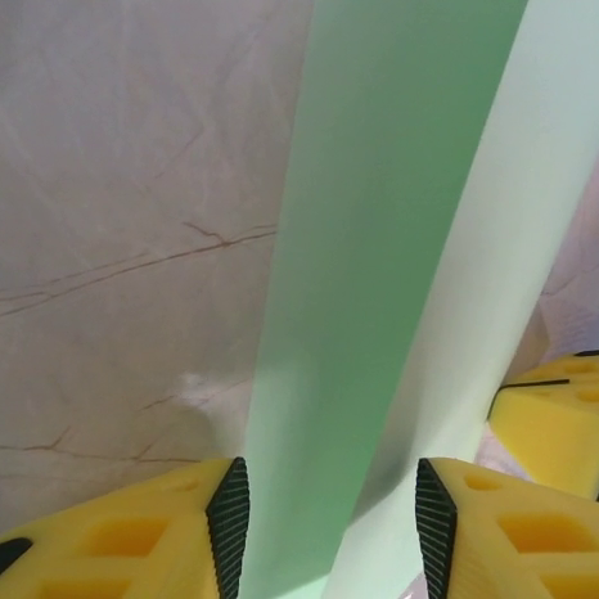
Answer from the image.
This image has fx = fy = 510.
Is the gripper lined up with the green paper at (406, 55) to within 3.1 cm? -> no
